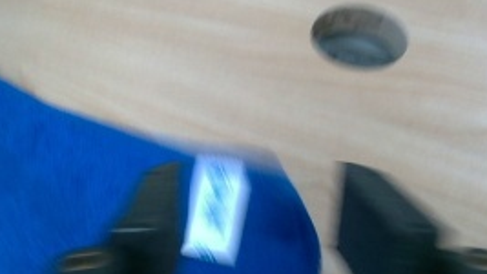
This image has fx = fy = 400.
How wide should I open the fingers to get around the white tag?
Something like 22 mm.
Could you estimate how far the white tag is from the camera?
162 mm from the camera.
